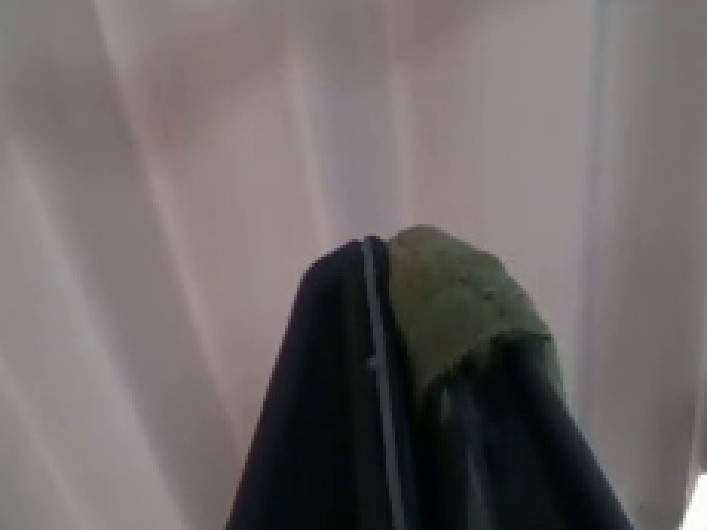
[request] Is point (x=50, y=44) set back farther from the camera than point (x=475, y=65)? Reply YES or NO.
[reply] NO
[request] At what distance from the camera does point (x=322, y=65) appear?
[reply] It's about 658 millimetres away.
[request] Give the depth of point (x=93, y=338) relative to the camera.
[reply] Roughly 704 millimetres.
[request] Camera distance of point (x=261, y=16)?
[reply] 634 millimetres or so.
[request] Please report the distance between the lens and point (x=377, y=163).
[reply] 777 millimetres or so.
[request] How far away from the viewer does point (x=130, y=124) sit?
[reply] That's 690 millimetres.
